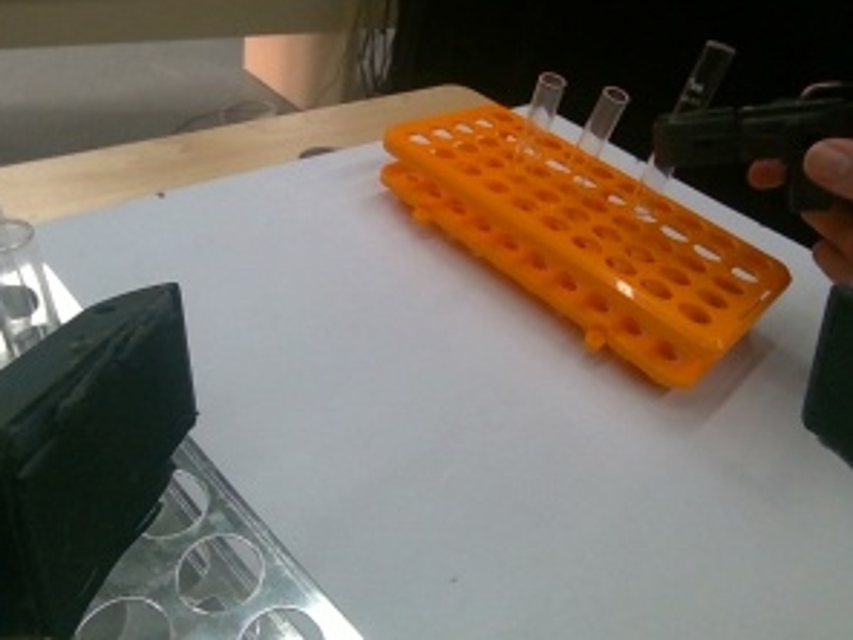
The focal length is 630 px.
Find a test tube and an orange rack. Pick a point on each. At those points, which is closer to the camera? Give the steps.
Test tube: at (1, 243), depth ~ 16.2 cm
Orange rack: at (664, 286), depth ~ 33.0 cm
Depths: 16.2 < 33.0
Closer to the camera: test tube
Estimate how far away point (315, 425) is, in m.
0.275
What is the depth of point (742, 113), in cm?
31.5
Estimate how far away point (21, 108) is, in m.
1.731
